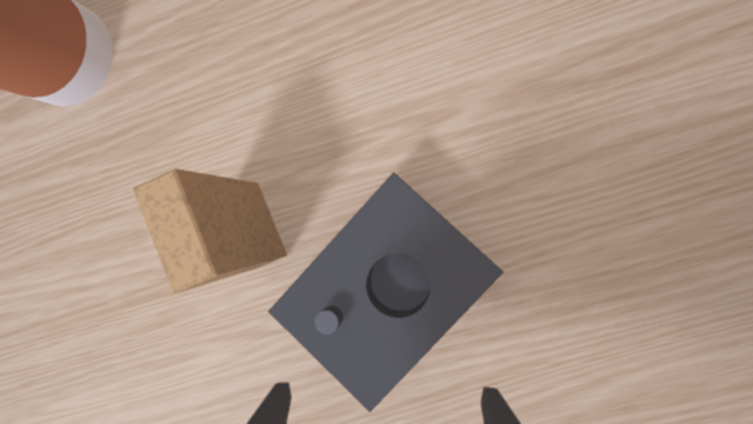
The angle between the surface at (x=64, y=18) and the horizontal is 90 degrees.
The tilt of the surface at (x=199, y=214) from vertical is 1 degree.
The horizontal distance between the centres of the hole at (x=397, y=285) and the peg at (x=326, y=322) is 3 centimeters.
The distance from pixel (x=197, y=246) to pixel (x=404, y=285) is 8 centimeters.
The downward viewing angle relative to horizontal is 82 degrees.
